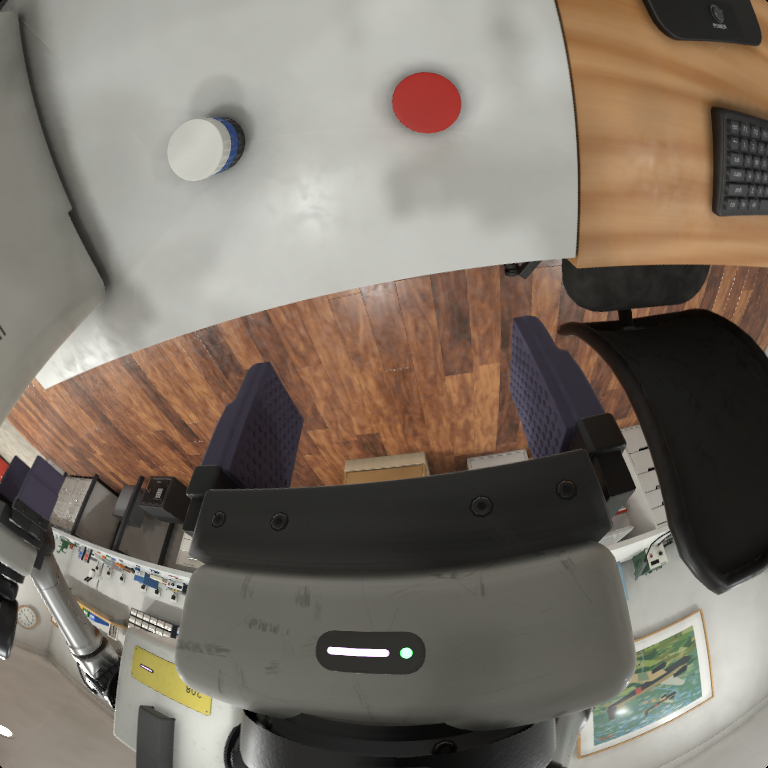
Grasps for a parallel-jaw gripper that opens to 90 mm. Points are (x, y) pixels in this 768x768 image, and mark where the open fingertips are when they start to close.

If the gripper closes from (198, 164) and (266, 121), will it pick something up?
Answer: No

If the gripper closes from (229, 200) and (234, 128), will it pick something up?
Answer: No

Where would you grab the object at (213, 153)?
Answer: [[209, 105], [216, 185]]

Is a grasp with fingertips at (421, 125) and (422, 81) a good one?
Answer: No

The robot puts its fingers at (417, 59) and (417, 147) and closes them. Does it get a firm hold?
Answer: Yes

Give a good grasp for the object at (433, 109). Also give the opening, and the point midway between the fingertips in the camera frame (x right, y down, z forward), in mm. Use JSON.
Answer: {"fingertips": [[394, 71], [455, 136]], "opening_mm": 75, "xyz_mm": [33, -223, 190]}

